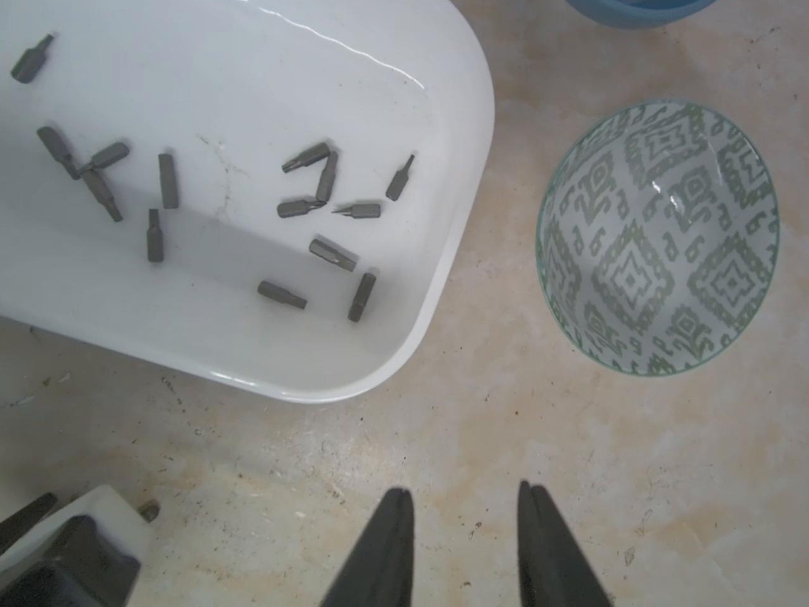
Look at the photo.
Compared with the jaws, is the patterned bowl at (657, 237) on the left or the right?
right

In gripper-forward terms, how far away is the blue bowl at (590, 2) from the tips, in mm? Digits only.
164

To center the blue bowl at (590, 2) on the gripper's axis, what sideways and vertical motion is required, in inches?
2.0 right; 3.7 up

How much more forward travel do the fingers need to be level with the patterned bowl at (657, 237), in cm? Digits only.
15.6

